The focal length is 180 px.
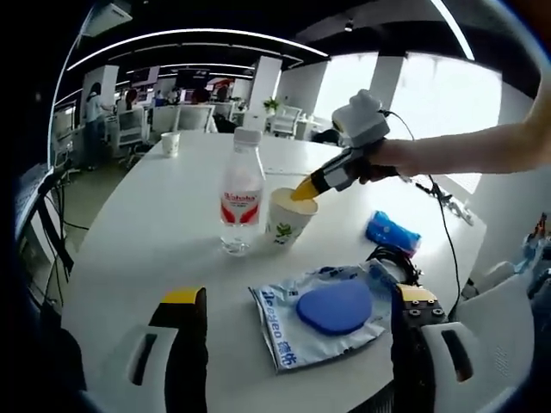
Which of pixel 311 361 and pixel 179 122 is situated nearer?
pixel 311 361

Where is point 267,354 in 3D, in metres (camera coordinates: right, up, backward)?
(-0.027, -0.151, -0.149)

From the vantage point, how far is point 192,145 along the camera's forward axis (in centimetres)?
65.9

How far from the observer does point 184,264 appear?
21.8 cm

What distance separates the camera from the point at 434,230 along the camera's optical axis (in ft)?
1.648

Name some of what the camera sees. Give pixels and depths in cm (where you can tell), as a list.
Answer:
- water bottle (242,193)
- clear plastic packet (284,331)
- white bench (155,223): 26.3 cm
- paper cup (288,217): 25.5 cm
- blue wrapped pack (391,231): 37.6 cm

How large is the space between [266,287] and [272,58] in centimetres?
562.8

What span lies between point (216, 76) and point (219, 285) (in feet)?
20.722

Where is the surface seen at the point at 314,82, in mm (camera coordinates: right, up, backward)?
(546, 3254, -3691)

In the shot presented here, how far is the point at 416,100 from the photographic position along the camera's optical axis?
74.34 inches

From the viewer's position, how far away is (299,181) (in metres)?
0.549

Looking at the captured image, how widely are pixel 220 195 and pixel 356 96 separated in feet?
0.725

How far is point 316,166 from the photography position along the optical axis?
2.357ft

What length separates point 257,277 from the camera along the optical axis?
0.237m

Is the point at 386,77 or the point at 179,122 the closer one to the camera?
the point at 179,122

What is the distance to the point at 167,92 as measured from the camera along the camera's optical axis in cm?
272.6

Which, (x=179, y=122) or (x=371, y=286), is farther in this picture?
(x=179, y=122)

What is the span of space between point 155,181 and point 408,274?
0.620 meters
